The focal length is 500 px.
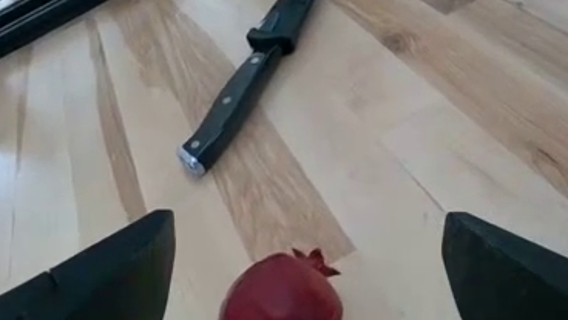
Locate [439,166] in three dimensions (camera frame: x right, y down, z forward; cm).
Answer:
(7.4, 0.3, 24.6)

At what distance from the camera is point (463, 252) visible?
0.099 meters

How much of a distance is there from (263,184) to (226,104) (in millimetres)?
63

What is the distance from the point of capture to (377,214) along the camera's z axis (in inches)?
9.41

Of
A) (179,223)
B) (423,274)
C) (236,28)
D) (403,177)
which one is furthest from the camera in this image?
(236,28)

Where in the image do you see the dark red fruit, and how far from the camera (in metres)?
(281, 319), 0.177 metres

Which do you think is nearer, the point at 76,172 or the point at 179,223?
the point at 179,223

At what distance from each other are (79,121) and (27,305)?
1.096ft

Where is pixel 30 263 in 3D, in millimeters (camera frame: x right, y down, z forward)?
(-149, 61, 289)

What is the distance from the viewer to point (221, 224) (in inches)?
10.40

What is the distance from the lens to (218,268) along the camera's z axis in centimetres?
24.6

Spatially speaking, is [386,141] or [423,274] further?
[386,141]

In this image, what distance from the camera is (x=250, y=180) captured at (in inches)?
10.98

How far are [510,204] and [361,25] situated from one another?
0.168 meters

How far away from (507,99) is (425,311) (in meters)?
0.121

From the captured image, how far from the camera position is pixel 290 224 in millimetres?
251

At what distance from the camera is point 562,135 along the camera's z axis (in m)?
0.236

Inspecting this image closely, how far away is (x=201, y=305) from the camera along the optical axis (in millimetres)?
236

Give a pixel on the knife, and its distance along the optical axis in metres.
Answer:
(250, 67), 0.323 metres
